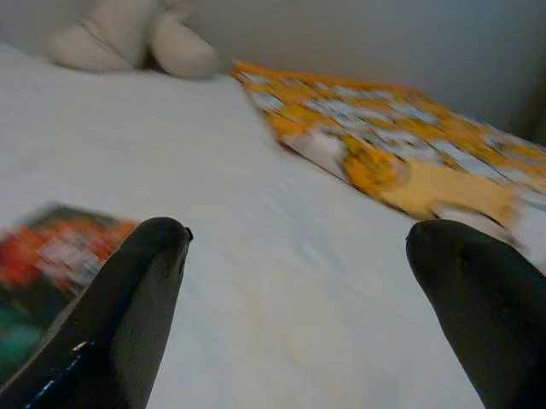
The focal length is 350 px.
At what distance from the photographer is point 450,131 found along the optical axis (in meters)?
0.912

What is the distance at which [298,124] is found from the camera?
753mm

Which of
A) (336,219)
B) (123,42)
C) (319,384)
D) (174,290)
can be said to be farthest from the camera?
(123,42)

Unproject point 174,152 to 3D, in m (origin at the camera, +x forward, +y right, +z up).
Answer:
(0.578, -0.163, 0.080)

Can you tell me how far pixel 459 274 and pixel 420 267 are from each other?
0.020 meters

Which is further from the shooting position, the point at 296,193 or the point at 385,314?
the point at 296,193

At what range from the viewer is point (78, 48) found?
0.941m

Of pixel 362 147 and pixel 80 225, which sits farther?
pixel 362 147

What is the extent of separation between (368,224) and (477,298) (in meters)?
0.405

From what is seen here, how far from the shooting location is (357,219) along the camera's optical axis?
1.558 ft

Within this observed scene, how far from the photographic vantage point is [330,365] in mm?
279

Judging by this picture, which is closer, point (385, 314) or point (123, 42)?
point (385, 314)

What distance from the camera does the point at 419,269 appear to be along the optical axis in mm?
98

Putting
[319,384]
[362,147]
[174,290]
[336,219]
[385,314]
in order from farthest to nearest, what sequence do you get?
[362,147] → [336,219] → [385,314] → [319,384] → [174,290]

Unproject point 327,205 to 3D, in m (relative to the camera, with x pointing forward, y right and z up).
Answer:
(0.496, 0.077, -0.006)

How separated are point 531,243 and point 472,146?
18.66 inches

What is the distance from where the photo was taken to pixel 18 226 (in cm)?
35.2

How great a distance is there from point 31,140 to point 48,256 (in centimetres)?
32.2

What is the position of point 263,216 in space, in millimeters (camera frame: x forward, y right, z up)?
(447, -13, -20)

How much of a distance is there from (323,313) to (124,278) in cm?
28.1

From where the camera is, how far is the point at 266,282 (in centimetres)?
34.6

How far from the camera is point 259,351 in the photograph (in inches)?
11.00
